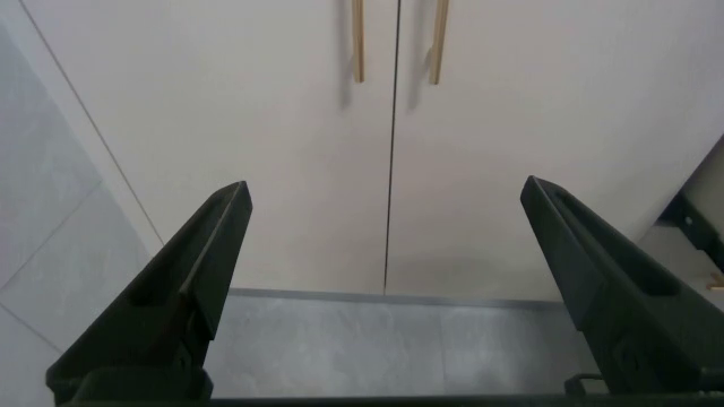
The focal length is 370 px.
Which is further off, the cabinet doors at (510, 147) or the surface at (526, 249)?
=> The surface at (526, 249).
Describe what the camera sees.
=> The view shows a white cabinet with two closed doors and slim, light brown handles near the top. Grey tiled flooring is visible below and to the left. Two black gripper fingers reach in from the lower corners, and part of a dark object shows at the right edge.
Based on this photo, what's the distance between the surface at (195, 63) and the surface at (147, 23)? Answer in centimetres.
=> 6 cm.
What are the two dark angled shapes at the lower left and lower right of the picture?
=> The gripper's fingers.
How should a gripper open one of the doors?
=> Grasp its handle and pull gently outward.
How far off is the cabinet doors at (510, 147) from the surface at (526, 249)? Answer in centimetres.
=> 22 cm.
